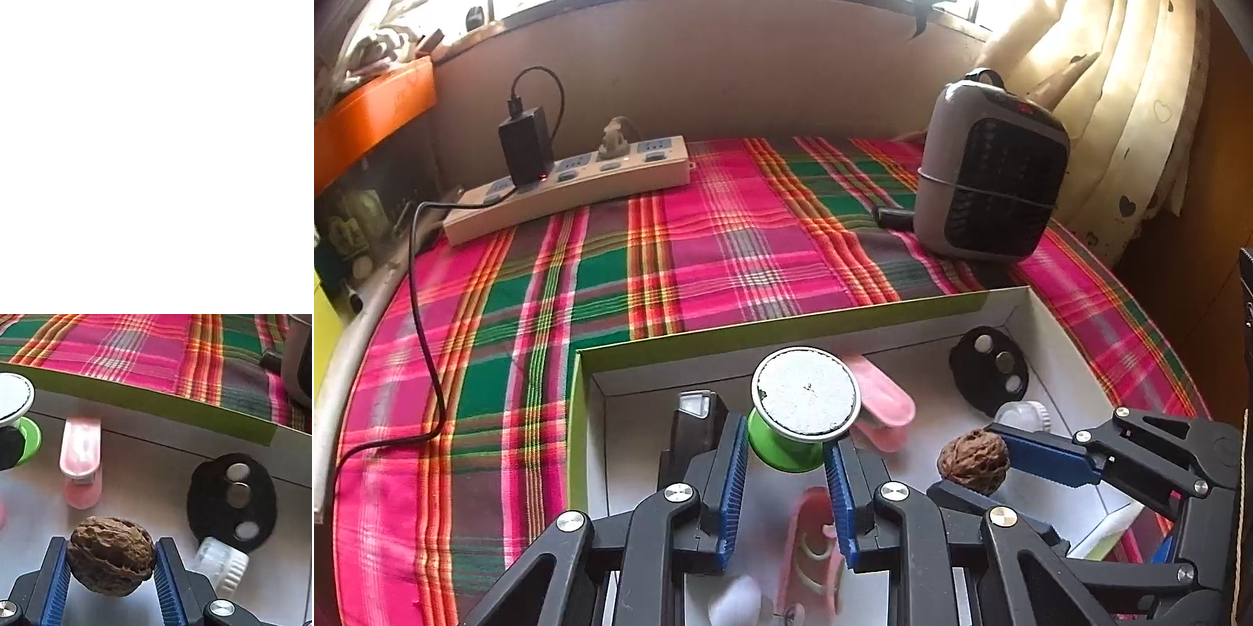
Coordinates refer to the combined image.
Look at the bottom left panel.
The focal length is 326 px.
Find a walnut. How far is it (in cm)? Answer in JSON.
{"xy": [111, 560], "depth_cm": 10.4}
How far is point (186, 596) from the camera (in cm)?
8.1
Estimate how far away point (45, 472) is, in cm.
16.6
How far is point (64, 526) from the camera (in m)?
0.146
